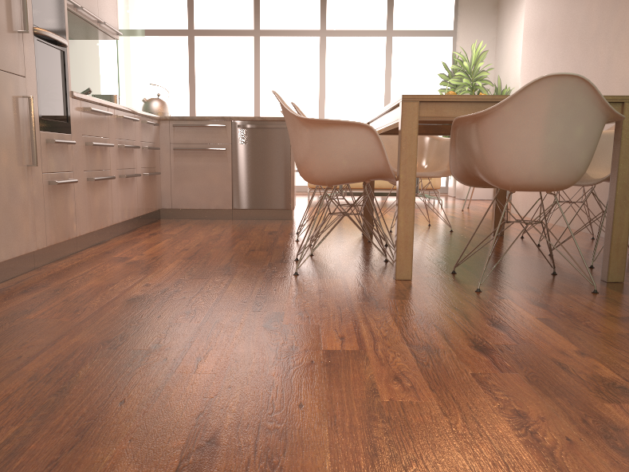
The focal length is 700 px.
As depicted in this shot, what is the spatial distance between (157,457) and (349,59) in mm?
10491

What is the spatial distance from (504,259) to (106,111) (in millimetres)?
2581

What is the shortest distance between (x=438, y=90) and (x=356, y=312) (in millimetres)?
9027

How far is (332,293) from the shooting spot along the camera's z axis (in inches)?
113

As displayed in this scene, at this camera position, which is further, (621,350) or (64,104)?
(64,104)

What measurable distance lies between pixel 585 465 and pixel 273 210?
521cm

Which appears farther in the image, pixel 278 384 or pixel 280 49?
pixel 280 49

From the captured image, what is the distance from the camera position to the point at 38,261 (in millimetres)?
3445

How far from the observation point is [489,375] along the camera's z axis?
1.78m

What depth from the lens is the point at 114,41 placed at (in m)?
11.2

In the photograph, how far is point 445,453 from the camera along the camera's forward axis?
4.23 ft

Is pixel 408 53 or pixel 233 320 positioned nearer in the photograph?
pixel 233 320

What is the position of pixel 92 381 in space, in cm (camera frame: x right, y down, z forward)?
(-54, 35, 167)

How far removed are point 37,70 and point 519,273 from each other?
8.32 feet

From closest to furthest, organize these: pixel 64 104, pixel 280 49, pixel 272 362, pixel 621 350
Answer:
pixel 272 362 → pixel 621 350 → pixel 64 104 → pixel 280 49

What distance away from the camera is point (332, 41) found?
1120 cm

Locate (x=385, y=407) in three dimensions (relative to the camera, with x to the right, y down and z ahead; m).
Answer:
(0.16, 0.38, 1.53)

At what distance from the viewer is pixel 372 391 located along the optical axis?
163cm

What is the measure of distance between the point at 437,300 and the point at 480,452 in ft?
4.84

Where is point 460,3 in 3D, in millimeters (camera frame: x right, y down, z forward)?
(2208, -3505, 11162)

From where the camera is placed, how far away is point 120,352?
6.33 feet

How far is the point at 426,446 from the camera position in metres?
1.32

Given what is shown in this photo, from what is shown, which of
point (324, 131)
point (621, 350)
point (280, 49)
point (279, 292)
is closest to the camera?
point (621, 350)
